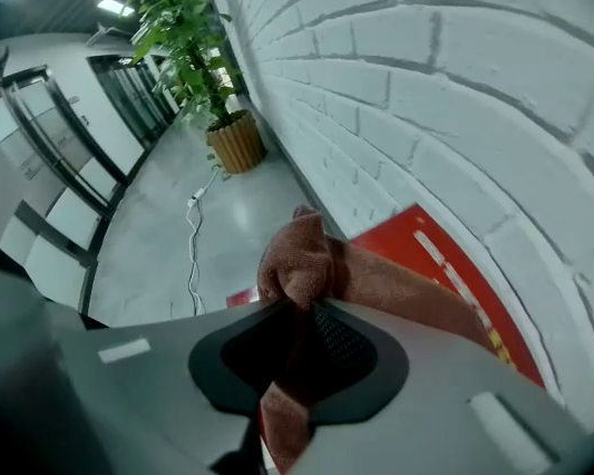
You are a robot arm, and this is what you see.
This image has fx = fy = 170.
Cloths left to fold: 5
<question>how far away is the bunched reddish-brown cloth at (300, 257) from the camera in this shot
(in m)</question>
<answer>approx. 0.106 meters</answer>
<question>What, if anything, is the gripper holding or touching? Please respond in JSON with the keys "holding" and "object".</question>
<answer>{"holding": true, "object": "reddish-brown cloth"}</answer>
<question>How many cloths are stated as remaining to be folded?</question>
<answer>There are 5 cloths left to fold.</answer>
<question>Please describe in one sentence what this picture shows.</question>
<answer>A gripper holds a reddish-brown cloth beside a white brick wall, with a potted plant, a white cable on a grey floor and glass doors in the background.</answer>
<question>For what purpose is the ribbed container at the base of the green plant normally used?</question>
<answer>Holding a growing plant</answer>
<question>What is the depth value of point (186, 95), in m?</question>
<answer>approx. 0.767 meters</answer>
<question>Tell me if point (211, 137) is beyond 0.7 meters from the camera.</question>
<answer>yep</answer>
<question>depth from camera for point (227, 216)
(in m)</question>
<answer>approx. 1.032 meters</answer>
